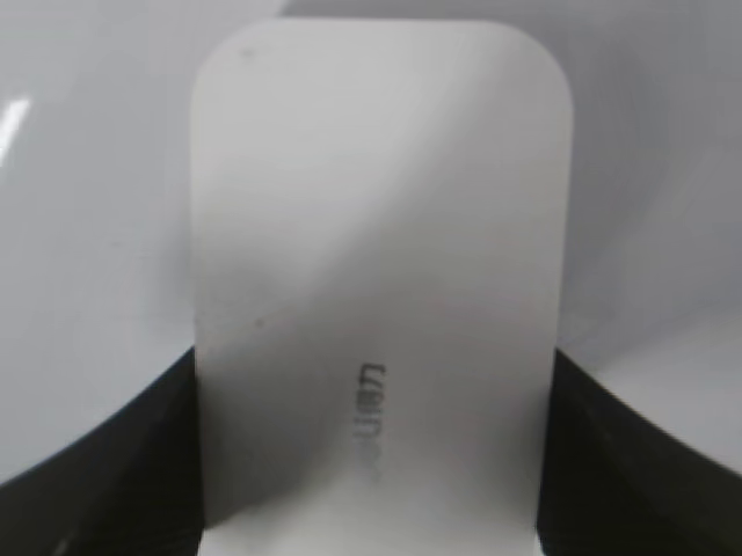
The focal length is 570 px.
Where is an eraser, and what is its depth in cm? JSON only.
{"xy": [383, 266], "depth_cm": 9.2}
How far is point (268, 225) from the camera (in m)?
0.091
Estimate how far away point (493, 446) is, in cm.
9.7
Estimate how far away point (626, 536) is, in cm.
7.2
